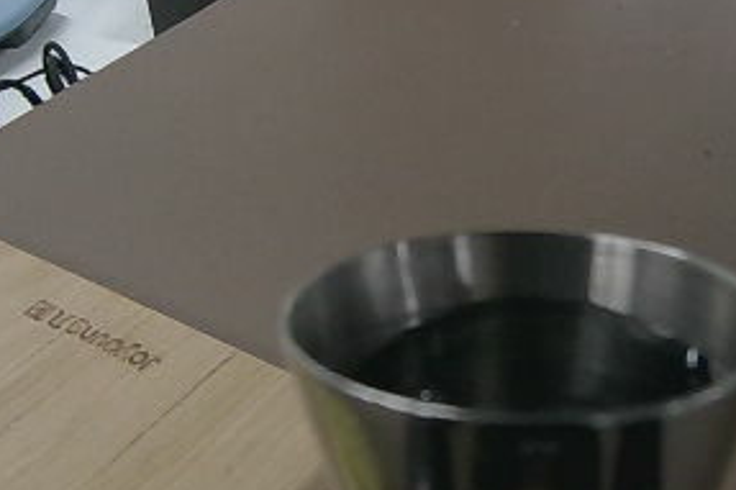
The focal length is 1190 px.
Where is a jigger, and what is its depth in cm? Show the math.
Pixel: (532, 457)
Edges: (329, 469), (724, 469)
Size in the image = 724 - 329 = 395 px
True size ≈ 3.6 cm
Distance = focal length · true size / size in the image = 1190 · 3.6 / 395 = 10.8 cm
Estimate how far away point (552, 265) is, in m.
0.14
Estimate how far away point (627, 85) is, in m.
0.63
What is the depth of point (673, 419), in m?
0.10
